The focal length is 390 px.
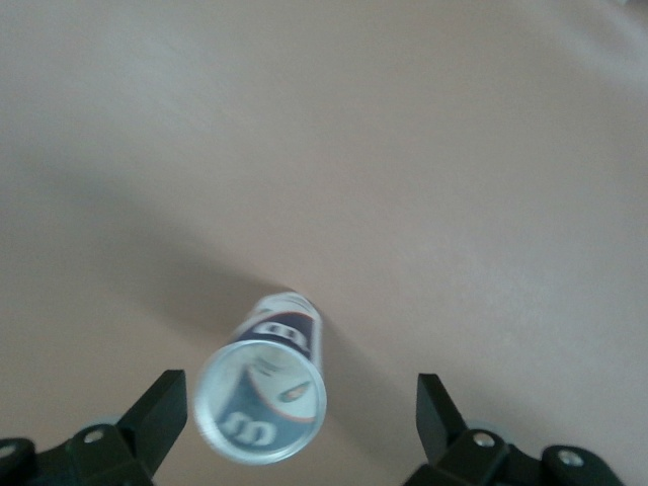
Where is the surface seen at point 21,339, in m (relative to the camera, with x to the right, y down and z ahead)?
(-0.342, 0.103, 0.435)

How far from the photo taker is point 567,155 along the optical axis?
43.6cm

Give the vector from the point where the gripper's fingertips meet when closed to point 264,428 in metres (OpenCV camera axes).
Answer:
(-0.029, 0.053, 0.083)

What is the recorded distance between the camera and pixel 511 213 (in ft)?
1.436

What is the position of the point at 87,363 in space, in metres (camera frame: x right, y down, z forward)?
(-0.269, 0.131, 0.437)

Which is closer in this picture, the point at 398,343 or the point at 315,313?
the point at 315,313

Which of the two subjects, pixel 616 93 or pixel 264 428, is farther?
pixel 616 93

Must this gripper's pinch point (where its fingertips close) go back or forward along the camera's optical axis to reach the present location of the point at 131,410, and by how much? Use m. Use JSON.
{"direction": "back", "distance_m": 0.046}

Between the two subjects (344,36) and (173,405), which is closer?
(173,405)

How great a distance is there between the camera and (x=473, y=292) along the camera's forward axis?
44.0 centimetres

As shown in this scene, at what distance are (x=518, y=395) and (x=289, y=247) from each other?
311 millimetres

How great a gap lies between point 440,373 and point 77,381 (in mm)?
410

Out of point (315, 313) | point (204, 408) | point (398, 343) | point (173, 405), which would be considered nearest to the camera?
point (173, 405)

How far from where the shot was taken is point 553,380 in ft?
1.461

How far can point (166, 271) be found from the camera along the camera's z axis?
1.426 feet

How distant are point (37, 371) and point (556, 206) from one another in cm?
61.1

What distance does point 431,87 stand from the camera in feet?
1.416

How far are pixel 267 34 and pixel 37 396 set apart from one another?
47.8 centimetres

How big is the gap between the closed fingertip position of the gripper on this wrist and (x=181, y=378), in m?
0.050

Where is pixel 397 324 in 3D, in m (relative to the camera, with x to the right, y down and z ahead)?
(0.079, 0.086, 0.440)

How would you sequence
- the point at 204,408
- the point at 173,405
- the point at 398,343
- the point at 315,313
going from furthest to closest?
1. the point at 398,343
2. the point at 315,313
3. the point at 204,408
4. the point at 173,405

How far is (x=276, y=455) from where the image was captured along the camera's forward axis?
0.773ft

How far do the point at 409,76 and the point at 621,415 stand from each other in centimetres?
45.5

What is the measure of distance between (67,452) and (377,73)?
16.87 inches

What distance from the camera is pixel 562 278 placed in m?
0.441

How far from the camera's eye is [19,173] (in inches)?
16.89

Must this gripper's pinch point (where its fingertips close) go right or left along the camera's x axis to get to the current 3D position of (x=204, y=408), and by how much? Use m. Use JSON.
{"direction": "left", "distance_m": 0.062}
